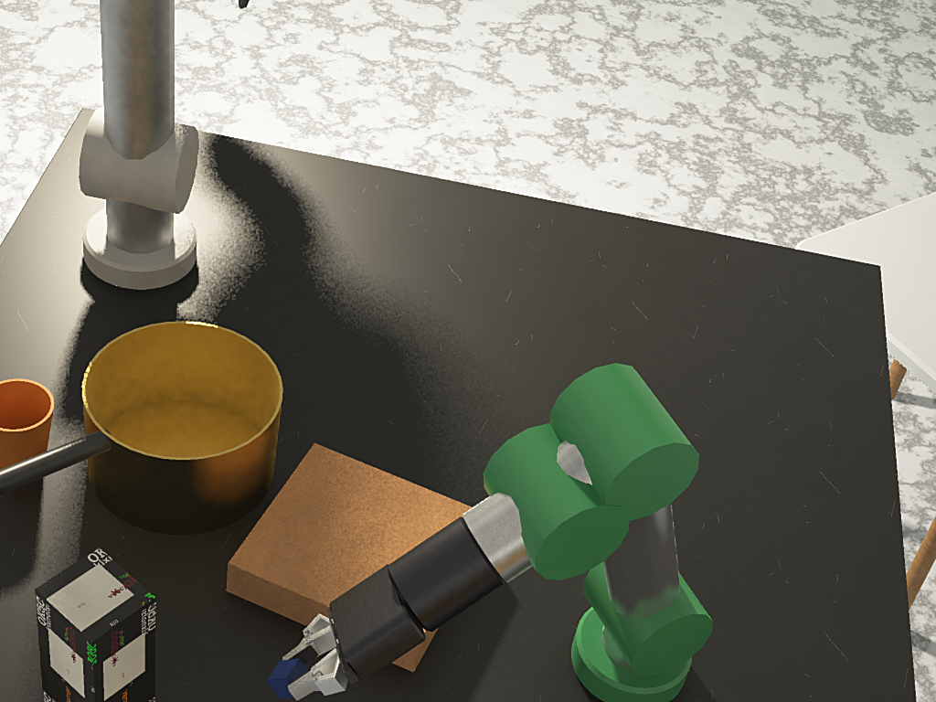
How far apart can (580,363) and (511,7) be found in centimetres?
194.6

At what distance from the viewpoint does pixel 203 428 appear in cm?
171.4

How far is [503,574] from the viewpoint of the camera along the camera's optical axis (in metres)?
1.288

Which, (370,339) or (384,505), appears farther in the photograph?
(370,339)

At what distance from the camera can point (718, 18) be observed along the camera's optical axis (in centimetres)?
374.5

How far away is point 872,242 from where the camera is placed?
2383mm

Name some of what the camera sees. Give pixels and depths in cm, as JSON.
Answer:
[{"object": "cup", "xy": [23, 414], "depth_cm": 165.0}, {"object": "pot", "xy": [174, 415], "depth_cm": 172.2}]

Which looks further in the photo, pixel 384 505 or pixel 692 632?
pixel 384 505

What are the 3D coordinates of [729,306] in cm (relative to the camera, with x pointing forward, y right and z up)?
(199.7, 33.1, 5.6)

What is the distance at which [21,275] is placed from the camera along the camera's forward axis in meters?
1.859

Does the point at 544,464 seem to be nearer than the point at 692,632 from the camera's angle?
Yes

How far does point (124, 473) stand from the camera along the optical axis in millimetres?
1556

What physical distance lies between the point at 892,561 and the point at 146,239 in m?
0.920

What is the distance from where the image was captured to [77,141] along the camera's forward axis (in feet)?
6.770

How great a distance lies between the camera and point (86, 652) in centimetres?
128.5

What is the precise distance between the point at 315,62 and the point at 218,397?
1769 mm

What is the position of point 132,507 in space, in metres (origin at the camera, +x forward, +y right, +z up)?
(1.587, -0.337, -0.157)

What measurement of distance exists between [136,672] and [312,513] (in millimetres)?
294
